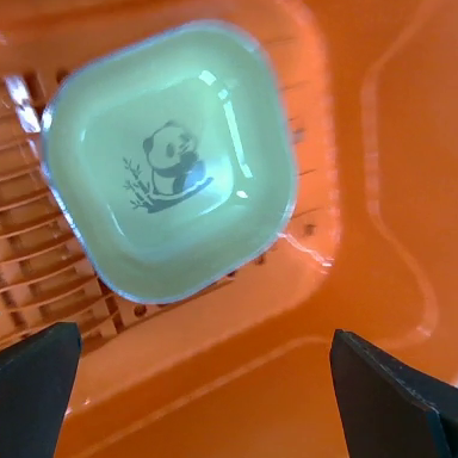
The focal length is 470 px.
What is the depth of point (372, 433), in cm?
10.8
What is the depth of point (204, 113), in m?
0.295
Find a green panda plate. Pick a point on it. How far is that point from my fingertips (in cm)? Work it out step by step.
Where the fingertips would meet: at (201, 337), depth ~ 14.9 cm
Green panda plate: at (168, 160), depth ~ 29.6 cm
Ahead = object depth - fingertip depth = 29.6 - 14.9 = 14.7 cm
Right of the fingertips ~ -2.7 cm
Down from the fingertips ~ -9.5 cm
Distance = sqrt(ahead**2 + right**2 + down**2) = sqrt(14.7**2 + (-2.7)**2 + (-9.5)**2) = 17.7 cm
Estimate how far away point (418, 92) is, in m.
0.283
